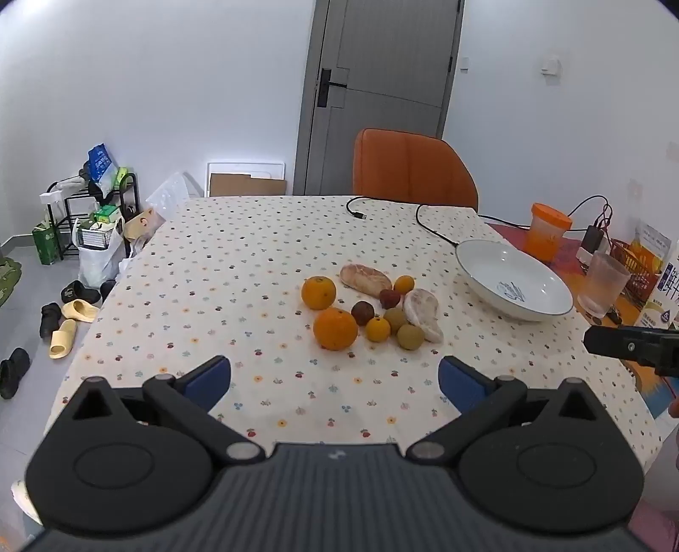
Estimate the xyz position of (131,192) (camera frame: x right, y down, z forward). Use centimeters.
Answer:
(-126.0, -55.4, 158.2)

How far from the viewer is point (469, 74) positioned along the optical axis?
1.40m

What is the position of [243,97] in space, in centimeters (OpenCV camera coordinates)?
(-52.0, -103.1, 148.5)

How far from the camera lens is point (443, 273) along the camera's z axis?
465mm

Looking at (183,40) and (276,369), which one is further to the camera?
(183,40)

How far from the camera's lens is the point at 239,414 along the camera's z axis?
0.23 m

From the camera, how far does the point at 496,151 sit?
1305 millimetres

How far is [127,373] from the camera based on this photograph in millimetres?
235

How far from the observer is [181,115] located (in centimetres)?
145.7

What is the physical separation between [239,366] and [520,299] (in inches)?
15.83

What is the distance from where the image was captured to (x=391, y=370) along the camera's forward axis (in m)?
0.29

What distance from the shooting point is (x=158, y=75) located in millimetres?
1280

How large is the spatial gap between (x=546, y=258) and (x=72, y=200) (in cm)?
233.7

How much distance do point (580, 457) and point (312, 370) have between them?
0.25 meters

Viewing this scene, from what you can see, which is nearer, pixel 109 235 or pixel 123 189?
pixel 109 235

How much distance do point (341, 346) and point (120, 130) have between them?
1954 millimetres
